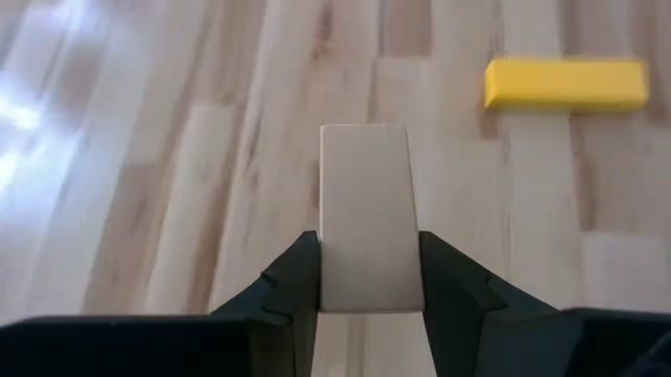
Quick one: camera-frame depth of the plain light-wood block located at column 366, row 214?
About 10.1 centimetres
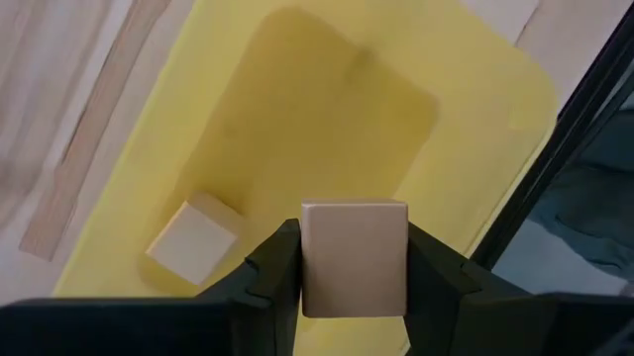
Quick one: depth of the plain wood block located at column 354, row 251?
About 8.5 centimetres
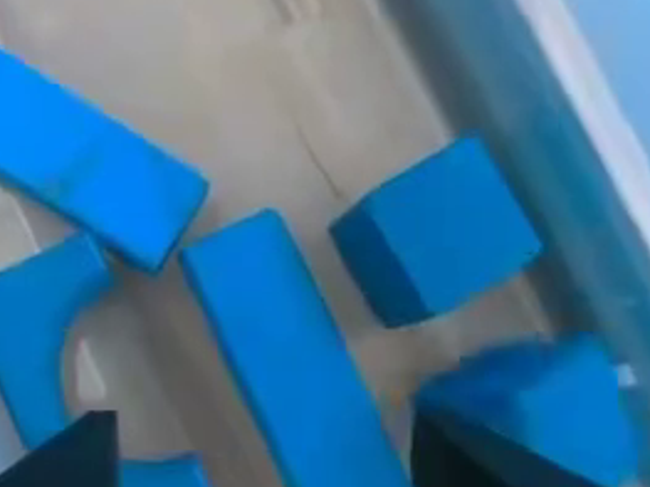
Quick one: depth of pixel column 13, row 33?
About 19.7 centimetres
